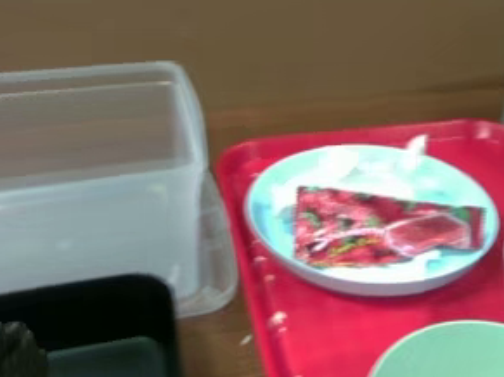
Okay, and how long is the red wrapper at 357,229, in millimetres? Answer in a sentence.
In real life, the red wrapper at 357,229 is about 130 millimetres long.
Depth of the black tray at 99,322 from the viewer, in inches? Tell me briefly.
The depth of the black tray at 99,322 is 12.4 inches.
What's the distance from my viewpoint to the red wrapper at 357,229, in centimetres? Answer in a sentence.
From the lens, the red wrapper at 357,229 is about 38.0 centimetres away.
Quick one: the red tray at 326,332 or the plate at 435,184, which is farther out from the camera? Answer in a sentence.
From the camera's viewpoint, the farther of the plate at 435,184 and the red tray at 326,332 is the plate.
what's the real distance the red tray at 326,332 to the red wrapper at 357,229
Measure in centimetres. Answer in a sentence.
The real-world distance between the red tray at 326,332 and the red wrapper at 357,229 is approximately 7.6 centimetres.
